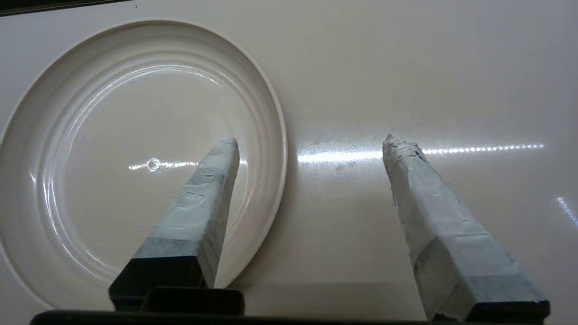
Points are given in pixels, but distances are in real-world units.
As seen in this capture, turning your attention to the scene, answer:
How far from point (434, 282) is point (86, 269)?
0.685ft

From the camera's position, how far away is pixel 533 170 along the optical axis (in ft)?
0.571

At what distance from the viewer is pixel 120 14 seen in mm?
238

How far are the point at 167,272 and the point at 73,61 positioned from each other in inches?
8.32

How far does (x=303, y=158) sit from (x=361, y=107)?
0.052m

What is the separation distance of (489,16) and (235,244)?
8.97 inches

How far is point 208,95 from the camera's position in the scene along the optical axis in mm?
207

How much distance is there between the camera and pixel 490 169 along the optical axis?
0.178 metres

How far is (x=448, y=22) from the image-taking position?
200 mm

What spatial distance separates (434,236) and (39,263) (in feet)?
0.770

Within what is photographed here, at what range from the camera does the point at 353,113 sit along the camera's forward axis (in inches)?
7.73

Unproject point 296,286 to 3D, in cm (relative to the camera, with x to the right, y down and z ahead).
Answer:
(0.4, 7.7, 18.0)

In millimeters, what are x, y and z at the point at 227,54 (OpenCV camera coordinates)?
(-42, -73, 196)

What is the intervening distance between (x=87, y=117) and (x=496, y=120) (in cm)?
28.7

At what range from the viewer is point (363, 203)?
0.184 metres

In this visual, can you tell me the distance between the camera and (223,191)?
9.7 centimetres

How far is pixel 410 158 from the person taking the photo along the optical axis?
0.348 ft

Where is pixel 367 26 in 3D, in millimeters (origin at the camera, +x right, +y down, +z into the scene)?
(56, -98, 208)
